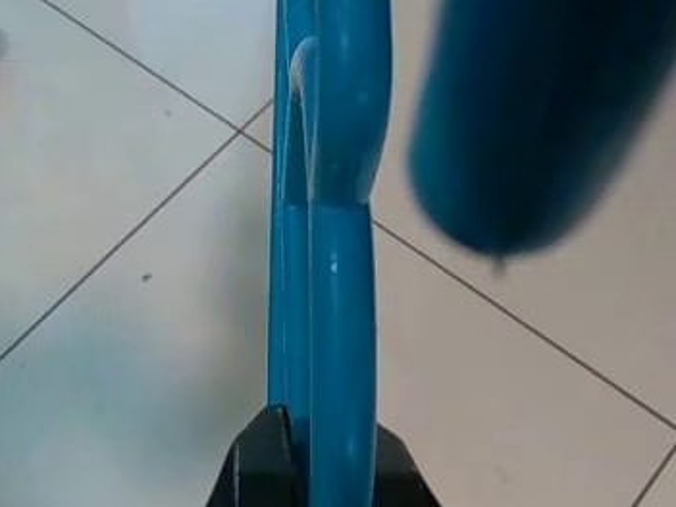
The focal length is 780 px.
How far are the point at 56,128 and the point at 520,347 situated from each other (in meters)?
0.612

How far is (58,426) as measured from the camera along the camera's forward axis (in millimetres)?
783

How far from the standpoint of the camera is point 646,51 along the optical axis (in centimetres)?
8.9

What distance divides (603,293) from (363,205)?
852 mm

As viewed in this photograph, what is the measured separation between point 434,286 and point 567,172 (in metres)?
0.777

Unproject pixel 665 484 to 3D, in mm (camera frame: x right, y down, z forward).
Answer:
(315, 226, 778)

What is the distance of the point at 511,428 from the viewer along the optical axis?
79.7 centimetres

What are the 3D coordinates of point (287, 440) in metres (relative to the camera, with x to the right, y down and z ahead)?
(-0.006, 0.021, 0.085)

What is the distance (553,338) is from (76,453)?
0.516 m

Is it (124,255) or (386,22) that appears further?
(124,255)

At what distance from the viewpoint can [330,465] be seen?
6.7 centimetres

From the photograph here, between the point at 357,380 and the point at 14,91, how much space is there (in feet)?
3.392

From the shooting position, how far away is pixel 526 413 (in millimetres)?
806

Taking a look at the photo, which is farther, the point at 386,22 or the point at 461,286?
the point at 461,286

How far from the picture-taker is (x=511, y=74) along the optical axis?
8.8 centimetres

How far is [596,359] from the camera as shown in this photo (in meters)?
0.840

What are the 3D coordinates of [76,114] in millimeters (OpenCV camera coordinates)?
(-331, -175, 971)

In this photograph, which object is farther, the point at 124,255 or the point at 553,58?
the point at 124,255

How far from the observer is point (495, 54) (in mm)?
87

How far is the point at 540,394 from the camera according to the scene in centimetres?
81.7
